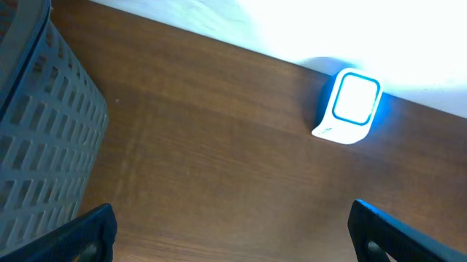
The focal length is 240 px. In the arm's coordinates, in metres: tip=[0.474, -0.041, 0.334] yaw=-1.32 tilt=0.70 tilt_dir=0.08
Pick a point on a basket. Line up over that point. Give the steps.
Basket: at (54, 116)
Spot straight below the gripper: (205, 193)
Gap right in the picture: about -0.170 m
Gap up in the picture: about 0.083 m
Picture right, in the arm's axes = (cos(yaw), sin(yaw)) = (cos(-1.32), sin(-1.32)) = (0.248, -0.969)
Picture up, in the arm's axes = (-sin(yaw), cos(yaw)) = (0.969, 0.248)
Move = gap right * picture right + gap up * picture up = -0.170 * (0.248, -0.969) + 0.083 * (0.969, 0.248) = (0.038, 0.185) m
Goal = tip + move = (0.474, -0.041) + (0.038, 0.185) = (0.512, 0.144) m
Length of the move = sqrt(0.038^2 + 0.185^2) = 0.189 m
Lined up already (within 0.02 m)? 0.189 >= 0.02, so no
